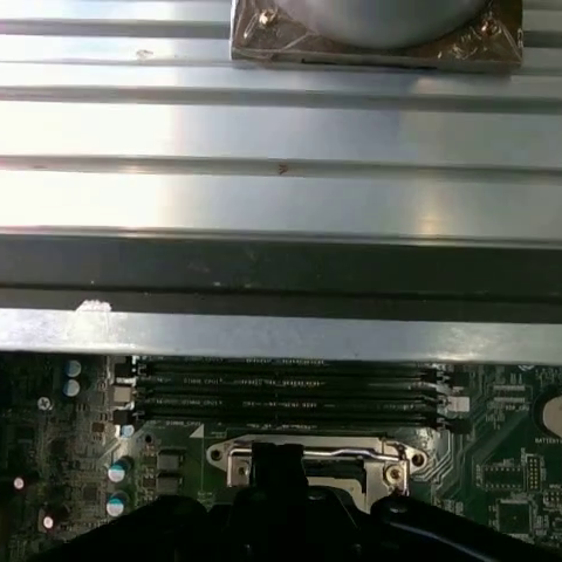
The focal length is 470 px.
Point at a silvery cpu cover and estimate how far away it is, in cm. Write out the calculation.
Location: (464, 34)
Edge pixels: (232, 35), (521, 35)
Size in the image = 521 - 232 = 289 px
True size ≈ 15.8 cm
Distance from the camera = focal length · true size / size in the image = 470 · 15.8 / 289 = 25.7 cm
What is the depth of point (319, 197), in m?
0.256
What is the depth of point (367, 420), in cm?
21.6
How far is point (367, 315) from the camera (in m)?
0.073
